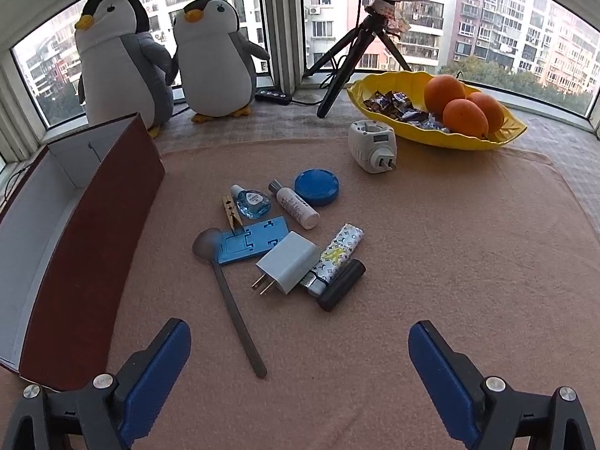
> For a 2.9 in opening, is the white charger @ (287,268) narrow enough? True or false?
true
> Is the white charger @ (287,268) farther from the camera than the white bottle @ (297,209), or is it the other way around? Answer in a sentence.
Of the white charger @ (287,268) and the white bottle @ (297,209), the one with the larger depth is the white bottle.
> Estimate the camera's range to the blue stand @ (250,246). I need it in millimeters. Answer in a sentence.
Relative to the camera, the blue stand @ (250,246) sits at a depth of 283 mm.
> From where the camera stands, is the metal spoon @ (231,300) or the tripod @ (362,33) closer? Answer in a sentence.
Measured from the camera, the closer of the metal spoon @ (231,300) and the tripod @ (362,33) is the metal spoon.
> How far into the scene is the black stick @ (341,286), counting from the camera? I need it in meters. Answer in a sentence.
The estimated depth of the black stick @ (341,286) from the camera is 0.242 m.
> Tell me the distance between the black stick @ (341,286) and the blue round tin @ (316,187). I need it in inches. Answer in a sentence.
distance from the black stick @ (341,286) to the blue round tin @ (316,187) is roughly 4.8 in
